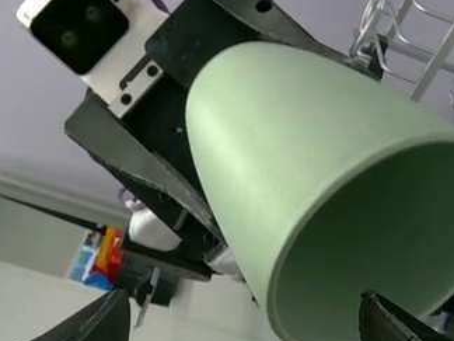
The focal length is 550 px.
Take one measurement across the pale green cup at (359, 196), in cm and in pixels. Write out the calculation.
True size ≈ 10.3 cm
Edges: (283, 46), (420, 315)
Size in the image = sqrt((420 - 283)^2 + (315 - 46)^2) = 302 px
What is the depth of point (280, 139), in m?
0.15
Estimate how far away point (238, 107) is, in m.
0.18
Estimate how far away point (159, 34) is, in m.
0.28
